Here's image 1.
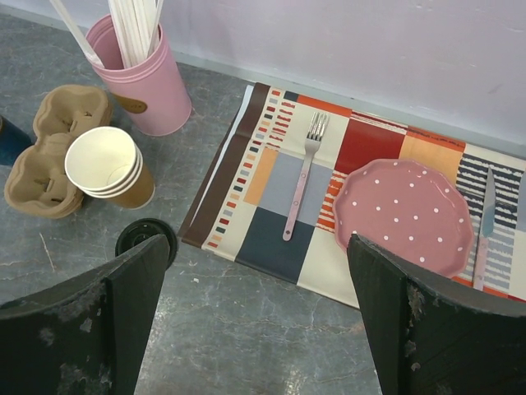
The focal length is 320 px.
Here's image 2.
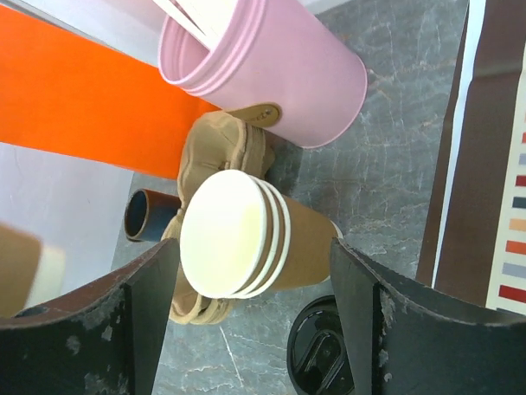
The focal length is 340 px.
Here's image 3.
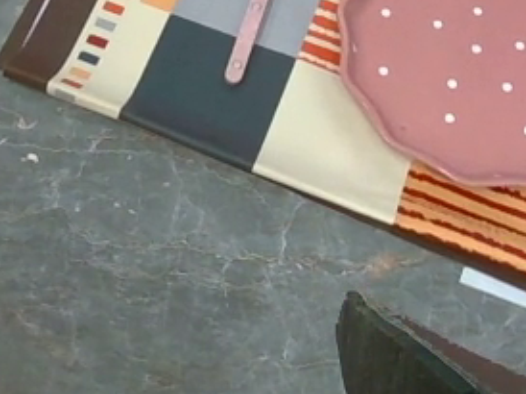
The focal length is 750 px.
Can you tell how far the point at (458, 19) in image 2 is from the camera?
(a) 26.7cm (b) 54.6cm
(a)
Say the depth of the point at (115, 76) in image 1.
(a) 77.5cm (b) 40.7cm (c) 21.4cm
(b)
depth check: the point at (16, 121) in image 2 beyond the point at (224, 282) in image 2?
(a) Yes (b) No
(a)
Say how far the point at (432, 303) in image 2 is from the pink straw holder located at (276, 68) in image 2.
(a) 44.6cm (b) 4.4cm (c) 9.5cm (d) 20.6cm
(d)
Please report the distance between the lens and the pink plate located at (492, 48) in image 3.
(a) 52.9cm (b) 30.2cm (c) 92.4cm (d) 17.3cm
(a)
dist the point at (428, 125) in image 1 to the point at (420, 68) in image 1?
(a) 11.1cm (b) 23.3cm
(a)
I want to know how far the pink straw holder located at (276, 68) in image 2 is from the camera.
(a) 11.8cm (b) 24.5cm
(b)
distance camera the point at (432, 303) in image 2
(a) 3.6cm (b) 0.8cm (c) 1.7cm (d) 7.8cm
(d)
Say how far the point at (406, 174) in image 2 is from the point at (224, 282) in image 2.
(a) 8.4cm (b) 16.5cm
(b)
